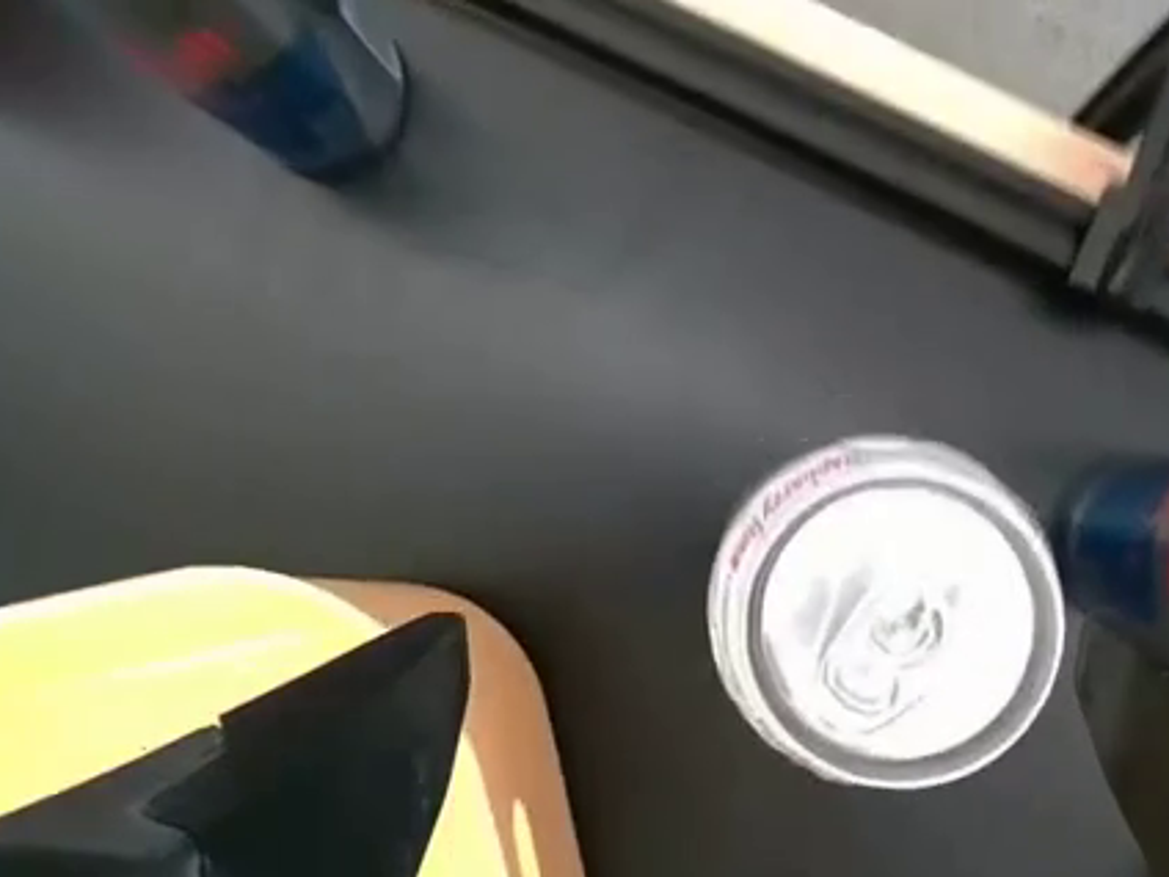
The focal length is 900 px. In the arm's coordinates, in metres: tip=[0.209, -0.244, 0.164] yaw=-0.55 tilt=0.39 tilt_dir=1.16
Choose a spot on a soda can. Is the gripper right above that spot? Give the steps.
Soda can: at (886, 616)
Where the gripper would land: (764, 616)
Offset right in the picture ≈ 0.021 m
Offset up in the picture ≈ 0.001 m
Picture right, in the arm's axes = (cos(yaw), sin(yaw)) = (cos(-0.55), sin(-0.55)) = (0.853, -0.523)
Picture up, in the arm's axes = (-sin(yaw), cos(yaw)) = (0.523, 0.853)
Move = offset right × picture right + offset up × picture up = 0.021 × (0.853, -0.523) + 0.001 × (0.523, 0.853) = (0.018, -0.010) m
New position = tip + move = (0.209, -0.244) + (0.018, -0.010) = (0.227, -0.254) m
Distance to move = √(0.018² + (-0.010)²) = 0.021 m
Lined up (within 0.02 m)? 0.021 ≥ 0.02, so no
